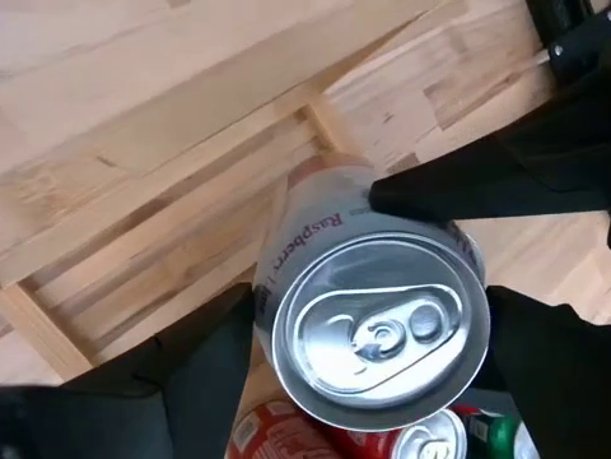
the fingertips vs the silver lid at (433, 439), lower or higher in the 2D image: higher
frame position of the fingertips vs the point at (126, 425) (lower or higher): higher
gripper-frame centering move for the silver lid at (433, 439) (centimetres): right: 4, down: 13
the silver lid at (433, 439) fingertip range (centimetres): 16
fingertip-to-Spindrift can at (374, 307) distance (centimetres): 1
